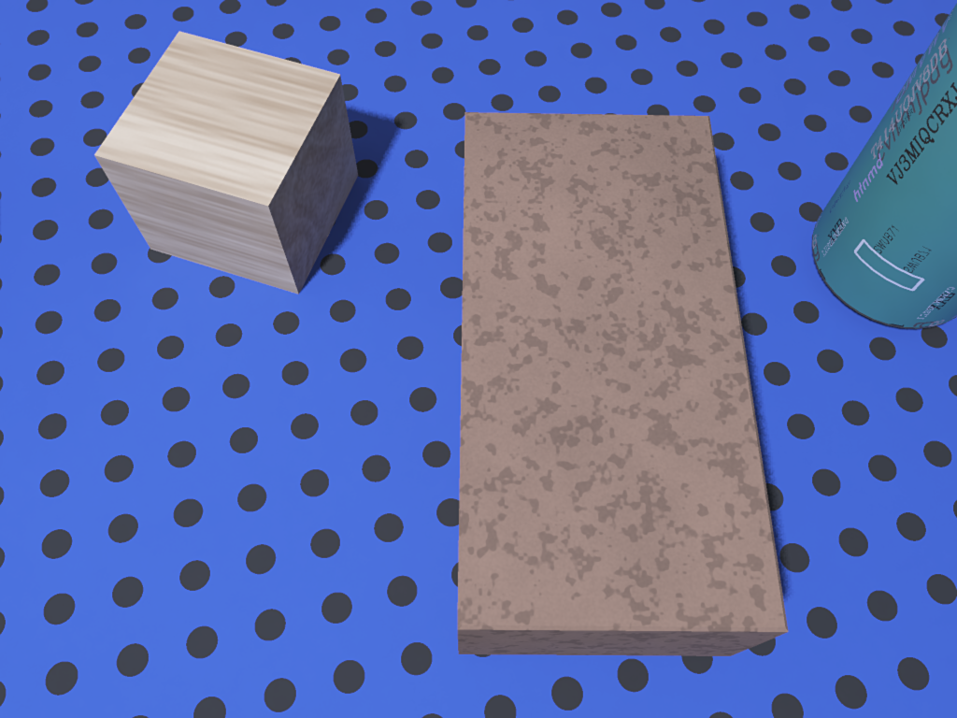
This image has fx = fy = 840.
distance the block at (x=234, y=160) to the box at (x=606, y=397): 12.0 centimeters.
deeper object, the block at (x=234, y=160) vs pixel (x=462, y=33): Pixel (x=462, y=33).
pixel (x=82, y=192) z-depth: 28.0 centimeters.
pixel (x=556, y=257) or pixel (x=625, y=528) in front: Pixel (x=625, y=528).
